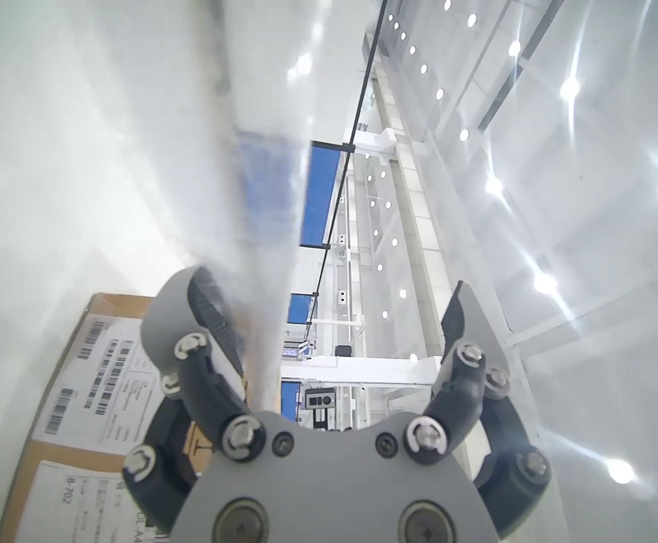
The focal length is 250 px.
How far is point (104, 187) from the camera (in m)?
0.213
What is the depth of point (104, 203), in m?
0.217
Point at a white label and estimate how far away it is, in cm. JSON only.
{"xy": [106, 395], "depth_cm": 17.5}
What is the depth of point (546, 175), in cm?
583.1
